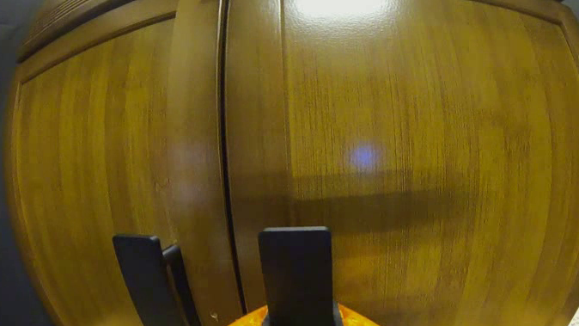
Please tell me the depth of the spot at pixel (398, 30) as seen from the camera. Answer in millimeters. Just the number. 135
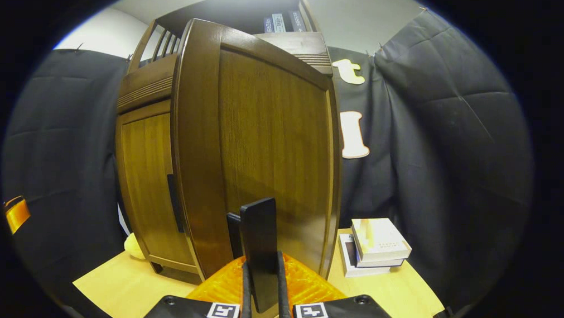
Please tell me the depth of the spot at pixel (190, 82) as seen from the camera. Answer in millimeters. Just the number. 126
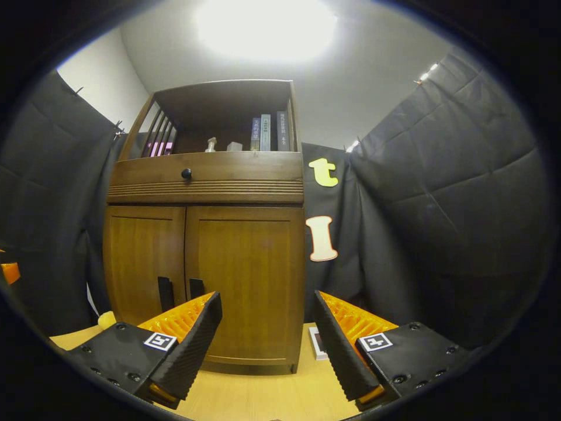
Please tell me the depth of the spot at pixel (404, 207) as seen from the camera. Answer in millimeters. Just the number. 775
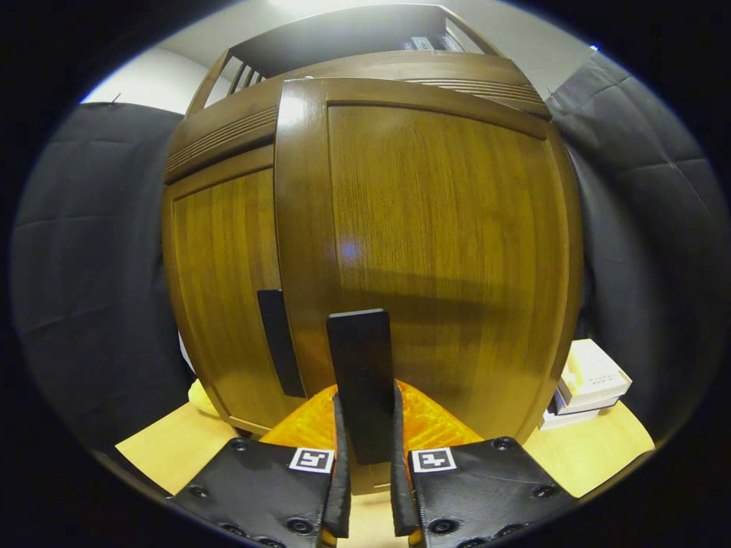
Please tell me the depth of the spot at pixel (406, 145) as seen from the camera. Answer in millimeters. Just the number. 144
